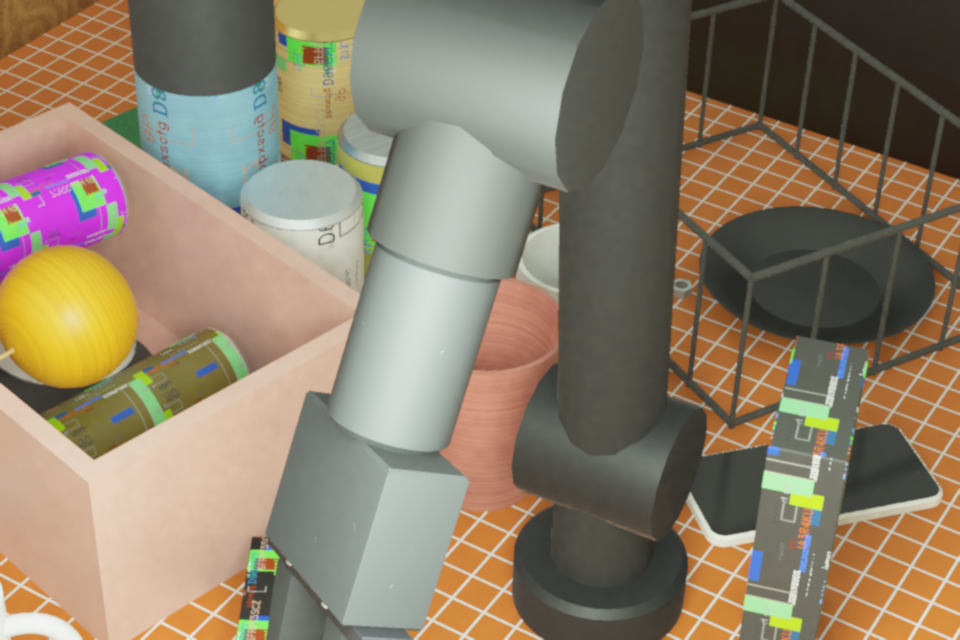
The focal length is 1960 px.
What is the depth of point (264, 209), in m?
1.165
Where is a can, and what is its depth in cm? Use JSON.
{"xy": [314, 74], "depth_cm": 134.9}
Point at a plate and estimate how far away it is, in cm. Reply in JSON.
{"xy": [798, 287], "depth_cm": 129.6}
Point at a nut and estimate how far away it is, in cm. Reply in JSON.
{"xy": [682, 288], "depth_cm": 129.7}
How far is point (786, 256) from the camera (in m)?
1.323
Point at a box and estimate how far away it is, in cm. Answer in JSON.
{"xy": [803, 490], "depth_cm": 92.0}
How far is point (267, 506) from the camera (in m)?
1.070
